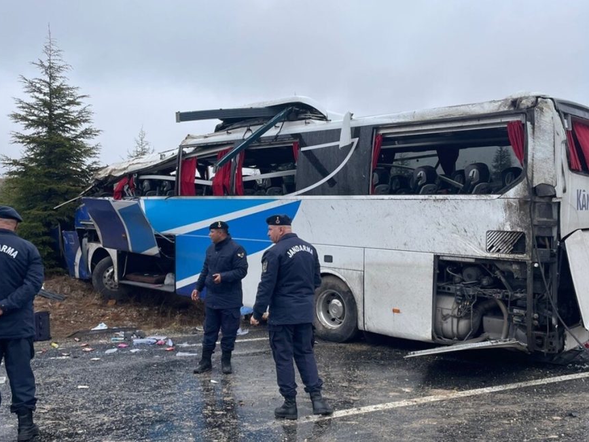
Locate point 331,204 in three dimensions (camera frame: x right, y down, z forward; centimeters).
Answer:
(50, -22, 829)

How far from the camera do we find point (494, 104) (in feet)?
22.0

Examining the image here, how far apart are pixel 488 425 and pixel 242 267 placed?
3.00m

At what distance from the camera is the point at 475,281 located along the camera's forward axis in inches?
273

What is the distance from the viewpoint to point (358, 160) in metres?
7.99

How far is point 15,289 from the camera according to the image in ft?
16.8

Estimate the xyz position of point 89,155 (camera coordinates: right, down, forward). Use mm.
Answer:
(-4744, -1517, 14549)

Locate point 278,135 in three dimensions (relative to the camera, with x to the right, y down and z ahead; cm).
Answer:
(-23, -125, 916)

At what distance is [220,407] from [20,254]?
7.28 feet

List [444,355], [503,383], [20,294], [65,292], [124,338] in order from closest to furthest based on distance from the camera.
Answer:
[20,294] < [503,383] < [444,355] < [124,338] < [65,292]

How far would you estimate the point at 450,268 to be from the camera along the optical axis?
7194 mm

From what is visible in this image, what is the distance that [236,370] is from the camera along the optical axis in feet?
23.6

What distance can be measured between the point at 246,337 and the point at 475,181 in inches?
163

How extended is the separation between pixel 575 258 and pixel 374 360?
2599 millimetres

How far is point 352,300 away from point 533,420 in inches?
127

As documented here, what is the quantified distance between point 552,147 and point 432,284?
6.60 feet

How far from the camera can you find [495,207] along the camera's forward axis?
6661 mm

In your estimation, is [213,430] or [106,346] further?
[106,346]

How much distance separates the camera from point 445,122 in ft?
23.3

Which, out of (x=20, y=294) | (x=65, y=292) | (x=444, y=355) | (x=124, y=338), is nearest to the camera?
(x=20, y=294)

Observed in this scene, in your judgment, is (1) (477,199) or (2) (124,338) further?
(2) (124,338)

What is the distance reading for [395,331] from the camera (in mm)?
7654

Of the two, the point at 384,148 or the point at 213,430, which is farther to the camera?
the point at 384,148
